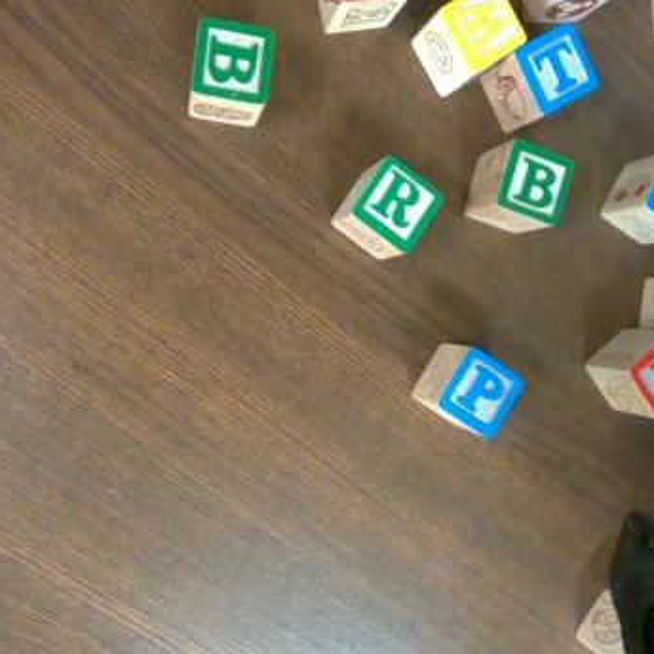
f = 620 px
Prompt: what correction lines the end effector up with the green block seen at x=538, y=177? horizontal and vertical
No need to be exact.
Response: 12 centimetres right, 2 centimetres up

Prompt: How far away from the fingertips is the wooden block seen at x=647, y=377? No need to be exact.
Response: around 25 centimetres

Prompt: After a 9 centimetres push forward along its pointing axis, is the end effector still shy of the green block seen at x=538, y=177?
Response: yes

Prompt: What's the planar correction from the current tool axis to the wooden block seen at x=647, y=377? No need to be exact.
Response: 17 centimetres right, 6 centimetres down

